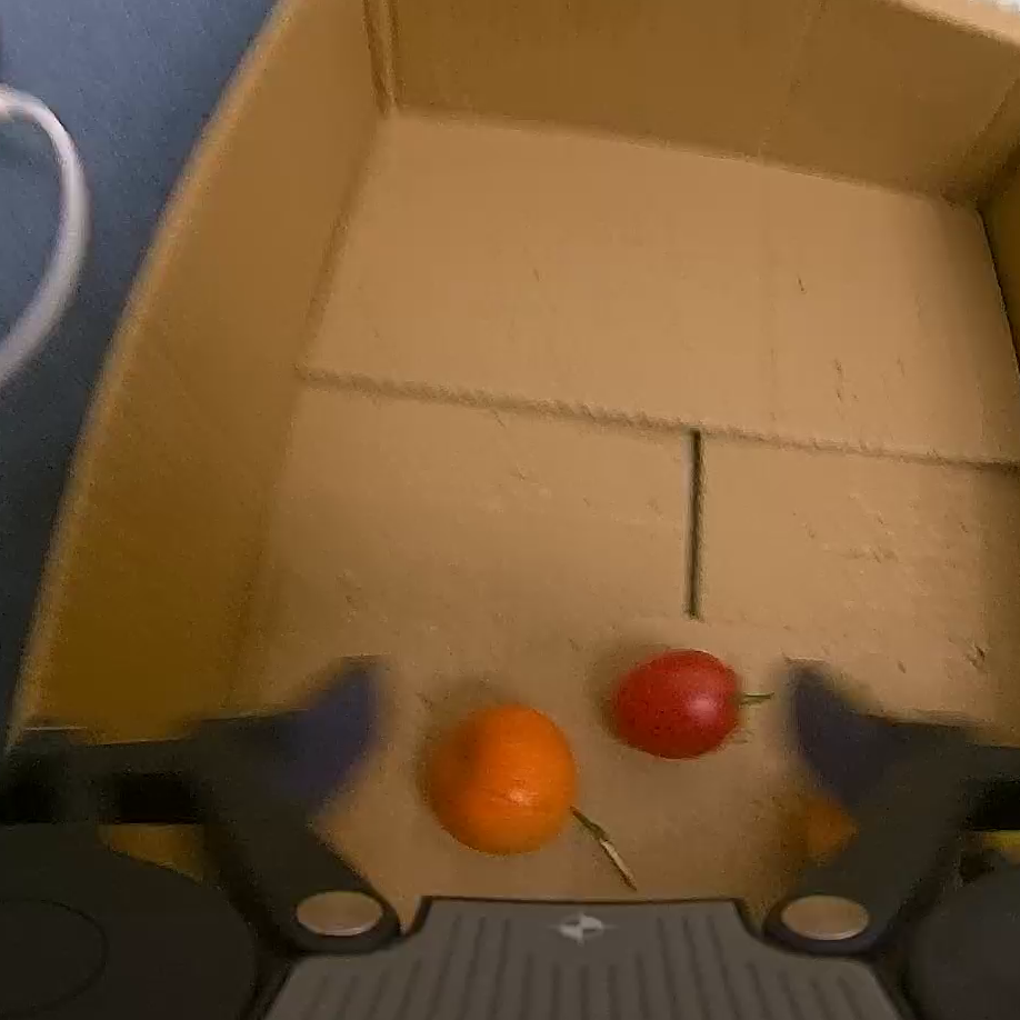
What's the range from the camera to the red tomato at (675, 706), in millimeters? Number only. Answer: 212
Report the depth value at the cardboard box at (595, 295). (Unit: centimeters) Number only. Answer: 29
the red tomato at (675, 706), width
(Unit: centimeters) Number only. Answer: 3
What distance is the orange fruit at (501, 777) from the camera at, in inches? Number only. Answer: 8
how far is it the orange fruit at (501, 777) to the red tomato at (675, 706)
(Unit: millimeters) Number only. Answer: 50
